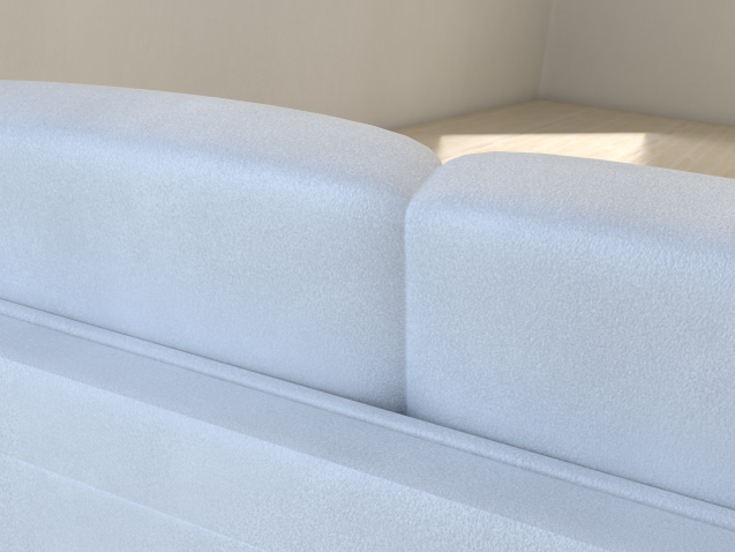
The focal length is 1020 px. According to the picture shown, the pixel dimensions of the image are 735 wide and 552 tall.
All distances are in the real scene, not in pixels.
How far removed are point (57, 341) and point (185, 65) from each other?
3941 mm

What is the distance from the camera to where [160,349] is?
1.16 metres

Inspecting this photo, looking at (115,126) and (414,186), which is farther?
(115,126)

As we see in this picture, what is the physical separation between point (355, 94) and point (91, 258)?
5780 millimetres

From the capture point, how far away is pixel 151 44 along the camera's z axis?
4.62 m

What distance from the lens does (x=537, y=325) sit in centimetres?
94

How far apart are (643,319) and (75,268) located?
64 cm

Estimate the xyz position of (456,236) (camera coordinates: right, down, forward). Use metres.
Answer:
(0.08, -0.04, 0.94)

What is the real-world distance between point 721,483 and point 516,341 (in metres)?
0.22

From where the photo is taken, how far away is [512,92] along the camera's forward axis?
1028cm

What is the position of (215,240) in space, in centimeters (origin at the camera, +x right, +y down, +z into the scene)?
(-16, -4, 106)

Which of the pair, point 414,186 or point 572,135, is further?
point 572,135

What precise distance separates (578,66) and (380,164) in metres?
10.5

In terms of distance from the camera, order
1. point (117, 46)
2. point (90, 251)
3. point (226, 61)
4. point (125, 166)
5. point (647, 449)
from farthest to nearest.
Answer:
point (226, 61), point (117, 46), point (90, 251), point (125, 166), point (647, 449)

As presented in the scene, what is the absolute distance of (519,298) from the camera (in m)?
0.93

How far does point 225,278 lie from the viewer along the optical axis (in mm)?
1080

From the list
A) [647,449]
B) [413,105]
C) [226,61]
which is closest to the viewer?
[647,449]

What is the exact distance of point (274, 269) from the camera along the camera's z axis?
1.04 meters

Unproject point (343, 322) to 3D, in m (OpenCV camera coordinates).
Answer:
(-0.02, 0.05, 1.05)

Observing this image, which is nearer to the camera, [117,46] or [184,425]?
[184,425]

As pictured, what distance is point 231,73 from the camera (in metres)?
5.30

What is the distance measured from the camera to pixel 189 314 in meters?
1.13

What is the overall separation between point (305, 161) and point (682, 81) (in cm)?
1037
